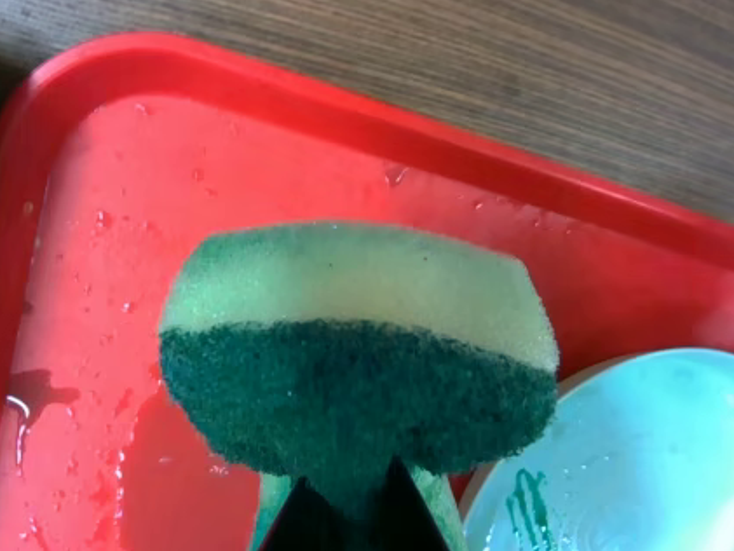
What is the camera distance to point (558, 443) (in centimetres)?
23.6

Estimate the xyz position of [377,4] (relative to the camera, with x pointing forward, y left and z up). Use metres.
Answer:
(0.193, -0.003, 0.091)

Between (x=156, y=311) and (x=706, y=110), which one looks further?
(x=706, y=110)

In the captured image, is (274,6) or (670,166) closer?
(274,6)

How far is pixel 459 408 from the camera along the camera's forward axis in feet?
0.27

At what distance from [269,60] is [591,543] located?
241mm

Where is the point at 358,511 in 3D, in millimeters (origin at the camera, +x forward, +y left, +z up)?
(83, 1, -35)

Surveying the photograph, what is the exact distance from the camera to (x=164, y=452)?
7.73 inches

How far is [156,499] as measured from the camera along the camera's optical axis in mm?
198

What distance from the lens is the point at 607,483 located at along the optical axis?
0.812 ft

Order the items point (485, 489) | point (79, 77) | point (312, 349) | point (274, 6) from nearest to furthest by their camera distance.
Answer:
point (312, 349)
point (79, 77)
point (274, 6)
point (485, 489)

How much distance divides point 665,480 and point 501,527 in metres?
0.08

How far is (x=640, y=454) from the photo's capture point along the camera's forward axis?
0.25 meters

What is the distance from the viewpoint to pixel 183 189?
18.3 cm

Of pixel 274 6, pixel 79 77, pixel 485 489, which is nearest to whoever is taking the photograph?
pixel 79 77

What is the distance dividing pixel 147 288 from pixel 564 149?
16.1cm

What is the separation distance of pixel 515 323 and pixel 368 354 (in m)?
0.02

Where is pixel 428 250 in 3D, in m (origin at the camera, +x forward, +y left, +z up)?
(0.084, -0.009, 0.004)

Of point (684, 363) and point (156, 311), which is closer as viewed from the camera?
point (156, 311)

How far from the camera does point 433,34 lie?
0.20m

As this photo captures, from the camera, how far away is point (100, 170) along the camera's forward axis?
175 millimetres

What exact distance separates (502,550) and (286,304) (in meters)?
0.21

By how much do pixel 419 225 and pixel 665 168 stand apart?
0.361 feet
